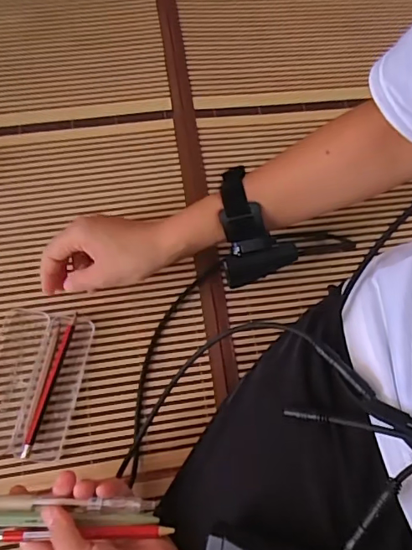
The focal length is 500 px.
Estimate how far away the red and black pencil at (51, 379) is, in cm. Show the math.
Edges: (73, 316), (22, 458)
Physical size across the line of sight ≈ 14.3 cm
Apparent size = √((73 − 22)² + (458 − 316)²) = 151 px
Distance = focal length × physical size / apparent size = 500 × 14.3 / 151 = 47.4 cm
